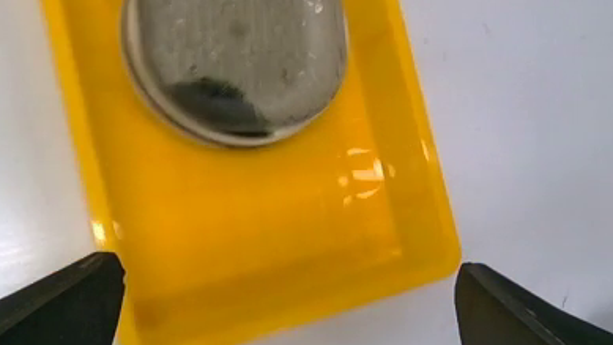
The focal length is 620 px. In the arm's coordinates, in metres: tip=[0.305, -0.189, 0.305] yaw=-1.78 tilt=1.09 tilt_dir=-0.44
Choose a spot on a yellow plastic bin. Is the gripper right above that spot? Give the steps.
Yellow plastic bin: pixel (241, 246)
Where the gripper would land: (121, 288)
Gap right in the picture: about 0.082 m
Gap up in the picture: about 0.032 m
Picture right, in the arm's axes = (cos(yaw), sin(yaw)) = (cos(-1.78), sin(-1.78)) = (-0.208, -0.978)
Picture up, in the arm's axes = (-sin(yaw), cos(yaw)) = (0.978, -0.208)
Move = gap right * picture right + gap up * picture up = 0.082 * (-0.208, -0.978) + 0.032 * (0.978, -0.208) = (0.014, -0.087) m
Goal = tip + move = (0.305, -0.189) + (0.014, -0.087) = (0.319, -0.276) m
Length of the move = sqrt(0.014^2 + (-0.087)^2) = 0.088 m
Lined up (within 0.02 m)? 0.088 >= 0.02, so no
